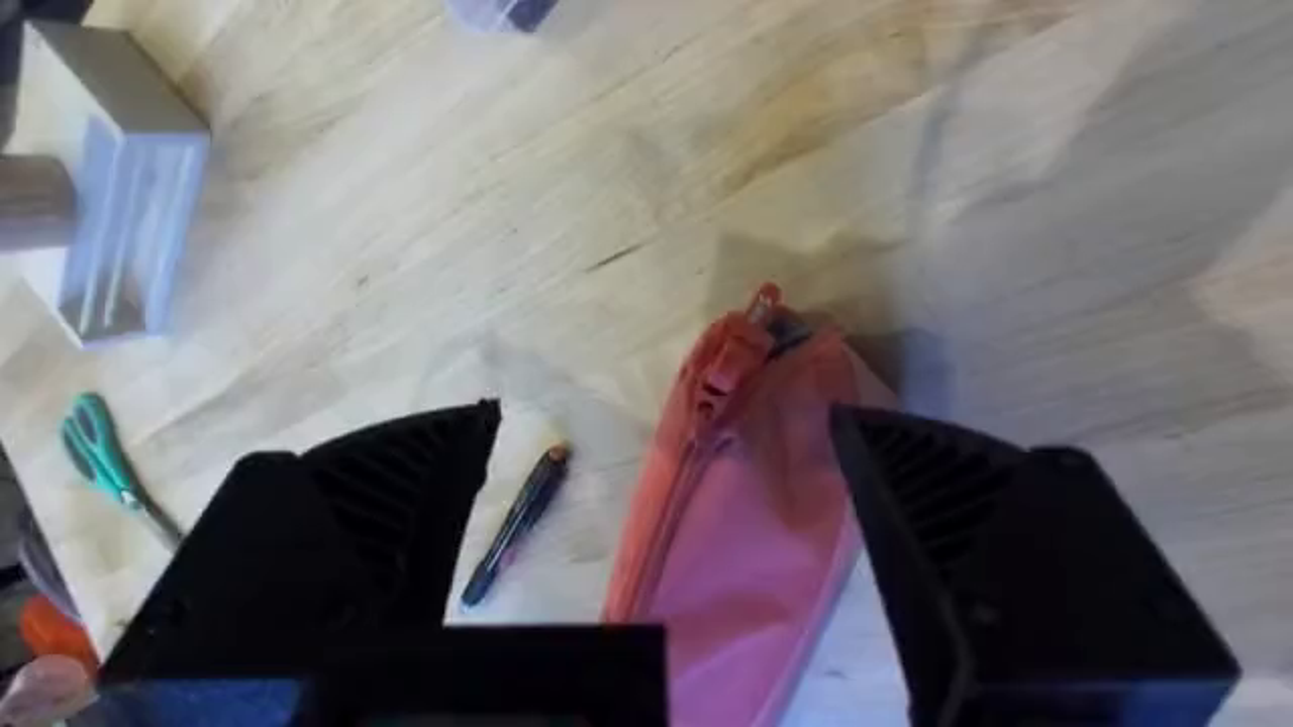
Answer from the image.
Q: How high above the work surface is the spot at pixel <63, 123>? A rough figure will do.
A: ~53 millimeters.
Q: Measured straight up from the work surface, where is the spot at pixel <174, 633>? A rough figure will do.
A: ~249 millimeters.
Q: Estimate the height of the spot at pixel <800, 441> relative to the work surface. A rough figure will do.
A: ~53 millimeters.
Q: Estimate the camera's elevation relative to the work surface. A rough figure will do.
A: ~284 millimeters.
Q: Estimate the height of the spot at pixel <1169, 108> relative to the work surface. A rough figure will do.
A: ~0 millimeters.
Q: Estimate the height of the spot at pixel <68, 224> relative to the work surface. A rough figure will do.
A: ~58 millimeters.
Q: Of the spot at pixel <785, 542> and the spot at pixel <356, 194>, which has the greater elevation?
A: The spot at pixel <785, 542>.
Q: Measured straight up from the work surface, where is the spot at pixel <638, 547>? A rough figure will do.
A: ~83 millimeters.
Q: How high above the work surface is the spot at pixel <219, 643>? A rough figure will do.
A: ~247 millimeters.
